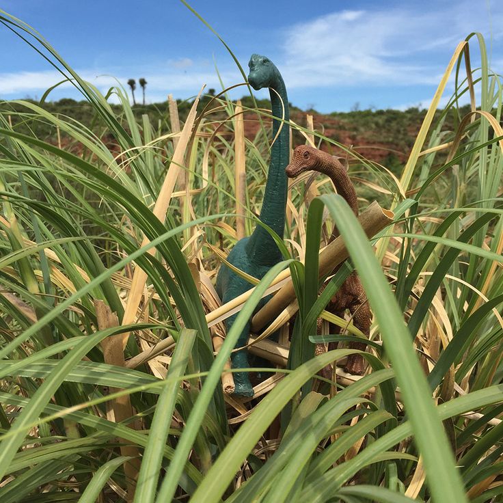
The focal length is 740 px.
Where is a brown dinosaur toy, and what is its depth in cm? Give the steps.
Position in the image: (353, 282)
Endpoints: (316, 149), (361, 372)
Apparent span = sqrt((361 - 316)**2 + (372 - 149)**2) = 227 px
Physical span ~ 19.4 cm
Distance = focal length * physical span / apparent span = 740 * 19.4 / 227 = 63.2 cm
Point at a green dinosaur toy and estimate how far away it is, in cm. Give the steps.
Position in the image: (271, 215)
Endpoints: (236, 393), (268, 59)
Apparent span = sqrt((268 - 236)**2 + (393 - 59)**2) = 336 px
Physical span ~ 30.0 cm
Distance = focal length * physical span / apparent span = 740 * 30.0 / 336 = 66.1 cm
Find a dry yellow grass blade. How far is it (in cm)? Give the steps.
Position in the image: (160, 214)
Endpoints: (124, 346), (201, 89)
Apparent span = sqrt((201 - 124)**2 + (346 - 89)**2) = 268 px
Physical span ~ 23.1 cm
Distance = focal length * physical span / apparent span = 740 * 23.1 / 268 = 63.8 cm
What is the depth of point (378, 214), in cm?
54.5
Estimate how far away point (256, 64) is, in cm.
63.7
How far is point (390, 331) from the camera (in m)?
0.380
